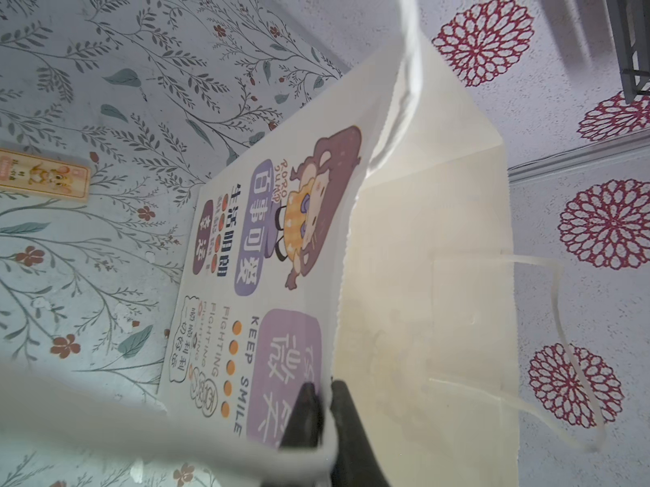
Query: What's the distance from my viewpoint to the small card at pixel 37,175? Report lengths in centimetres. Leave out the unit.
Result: 22.9
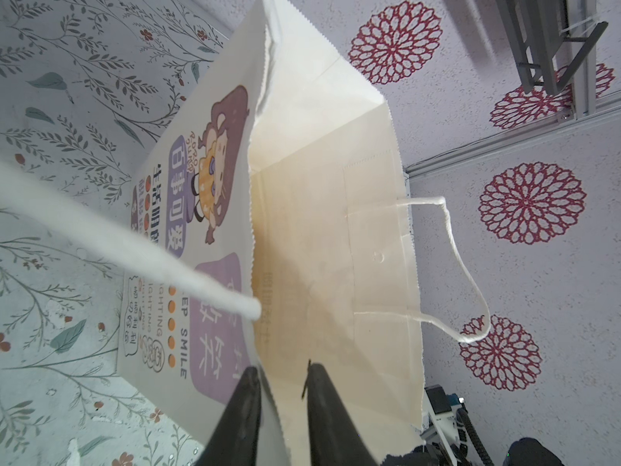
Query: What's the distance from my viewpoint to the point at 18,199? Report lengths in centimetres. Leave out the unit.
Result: 23.8
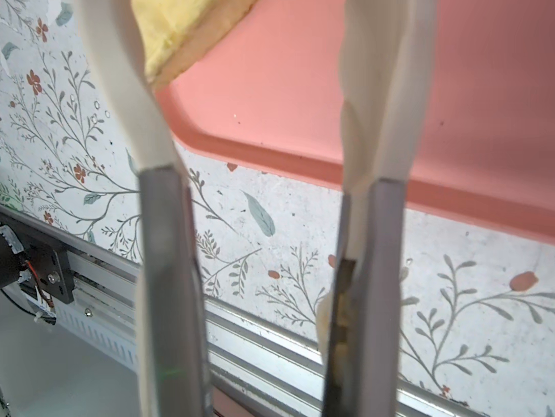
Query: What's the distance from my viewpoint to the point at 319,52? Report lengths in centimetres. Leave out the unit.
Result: 15.4
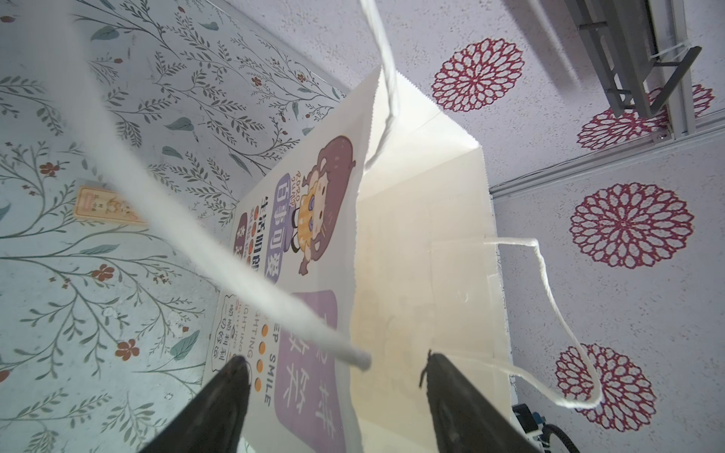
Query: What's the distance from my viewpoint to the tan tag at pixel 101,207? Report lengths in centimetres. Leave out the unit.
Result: 26.0
